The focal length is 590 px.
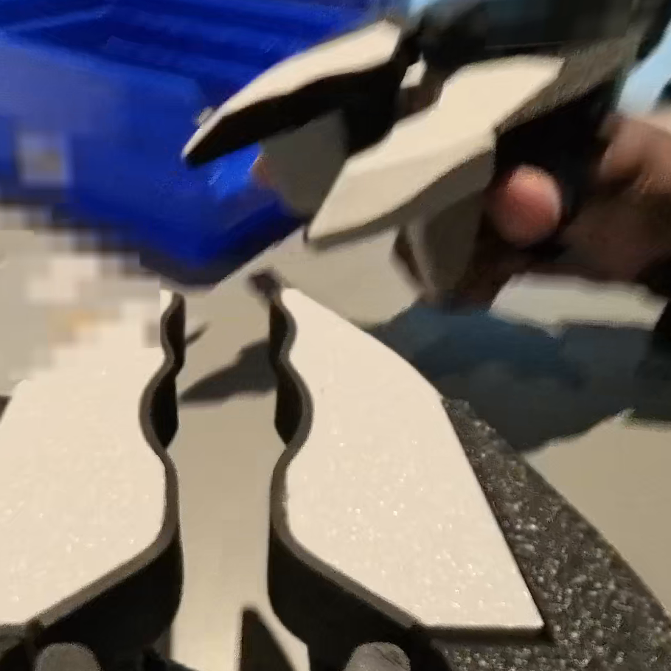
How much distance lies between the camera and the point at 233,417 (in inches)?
9.90

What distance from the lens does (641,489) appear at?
25.9 cm

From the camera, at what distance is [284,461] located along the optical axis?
8.2 cm

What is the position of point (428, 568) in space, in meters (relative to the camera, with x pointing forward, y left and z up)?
(0.071, -0.010, -0.027)

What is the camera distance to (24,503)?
2.72 inches

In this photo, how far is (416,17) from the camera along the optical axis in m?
0.243

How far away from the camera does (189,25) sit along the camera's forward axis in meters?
0.487

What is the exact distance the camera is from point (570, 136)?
0.642 feet

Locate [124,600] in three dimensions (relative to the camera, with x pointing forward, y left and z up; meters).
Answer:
(0.065, 0.025, -0.031)

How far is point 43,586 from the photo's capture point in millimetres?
60

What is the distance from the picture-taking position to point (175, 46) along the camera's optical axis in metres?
0.501

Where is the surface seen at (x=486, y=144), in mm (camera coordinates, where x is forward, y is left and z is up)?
(170, -37, 51)
